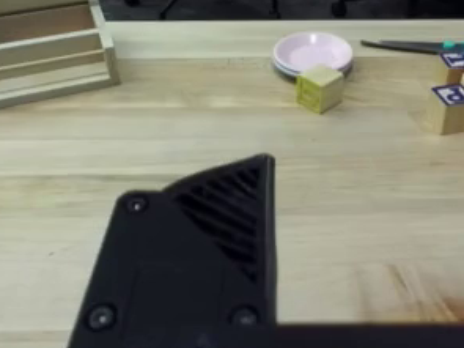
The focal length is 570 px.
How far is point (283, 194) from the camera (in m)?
0.429
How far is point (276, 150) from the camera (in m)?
0.472
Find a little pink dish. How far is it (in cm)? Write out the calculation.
Pixel: (307, 49)
Opposite edges: (274, 54), (351, 49)
Apparent size = √((351 - 274)² + (54 - 49)²) = 77 px
Physical size ≈ 7.8 cm
Depth = focal length · physical size / apparent size = 570 · 7.8 / 77 = 57.7 cm
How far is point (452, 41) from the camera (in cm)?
60.2
